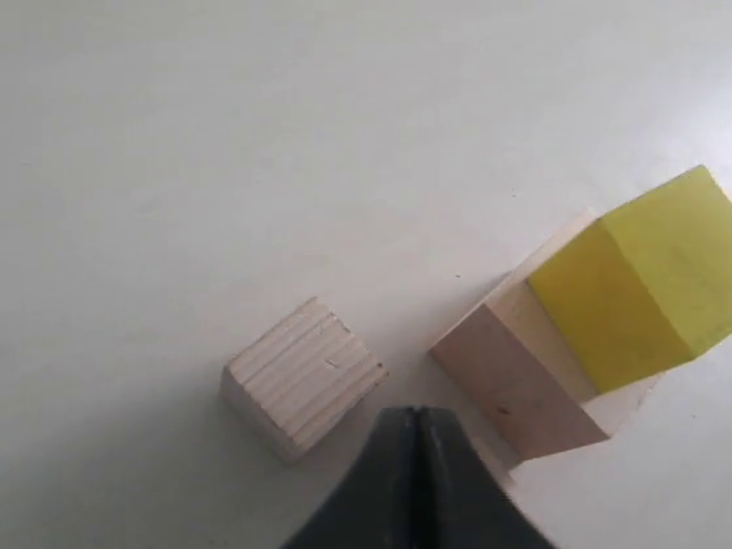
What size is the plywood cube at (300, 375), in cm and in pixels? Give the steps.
Real size ≈ 5.7 cm
Edges: (252, 423), (348, 330)
Size in the image = √((348 − 252)² + (423 − 330)²) = 134 px
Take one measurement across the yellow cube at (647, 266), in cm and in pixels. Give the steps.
Real size ≈ 5.7 cm
Edges: (611, 212), (704, 351)
Size in the image = √((704 − 611)² + (351 − 212)²) = 167 px
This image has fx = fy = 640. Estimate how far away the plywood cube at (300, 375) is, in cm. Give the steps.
Depth = focal length × real size ÷ size in the image = 640 × 5.7 ÷ 134 = 27.2 cm
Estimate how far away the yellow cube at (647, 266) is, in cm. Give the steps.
Depth = focal length × real size ÷ size in the image = 640 × 5.7 ÷ 167 = 21.8 cm
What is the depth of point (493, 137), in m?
0.41
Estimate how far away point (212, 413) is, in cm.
29.8
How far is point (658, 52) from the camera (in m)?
0.49
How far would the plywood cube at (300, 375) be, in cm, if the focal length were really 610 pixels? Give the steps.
Depth = focal length × real size ÷ size in the image = 610 × 5.7 ÷ 134 = 25.9 cm
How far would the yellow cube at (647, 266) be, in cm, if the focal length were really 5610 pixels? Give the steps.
Depth = focal length × real size ÷ size in the image = 5610 × 5.7 ÷ 167 = 191.5 cm
